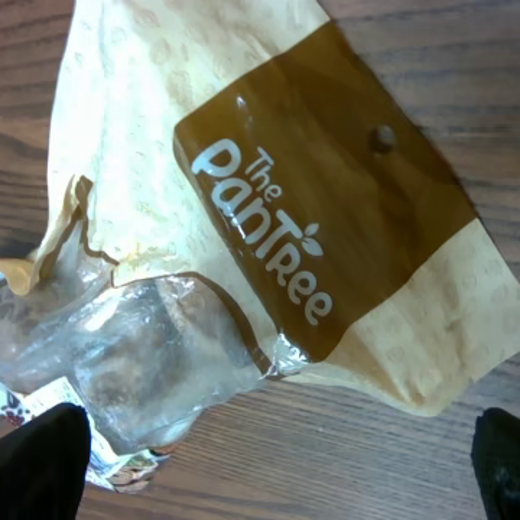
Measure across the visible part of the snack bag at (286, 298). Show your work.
Real span ≈ 16.0 cm
Endpoints: (50, 133), (442, 407)
Apparent span = √((442 − 50)² + (407 − 133)²) = 478 px
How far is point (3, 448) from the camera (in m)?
0.072
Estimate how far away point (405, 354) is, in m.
0.138
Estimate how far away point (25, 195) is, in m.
0.192
